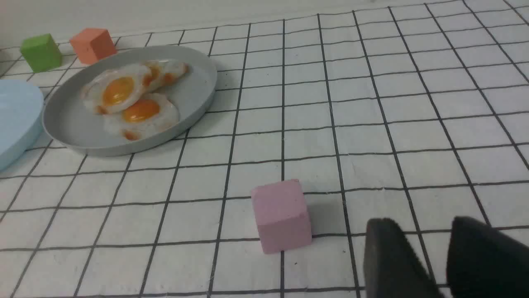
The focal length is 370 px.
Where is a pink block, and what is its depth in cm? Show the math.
Position in the image: (278, 200)
Opposite edges: (274, 182), (289, 249)
Span in pixels = sqrt((289 - 274)**2 + (249 - 182)**2) = 69 px
Real span ~ 4.7 cm
Distance from the camera = focal length * real span / span in pixels = 370 * 4.7 / 69 = 25.2 cm
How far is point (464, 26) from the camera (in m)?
0.45
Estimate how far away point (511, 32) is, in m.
0.43
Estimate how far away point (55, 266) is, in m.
0.28
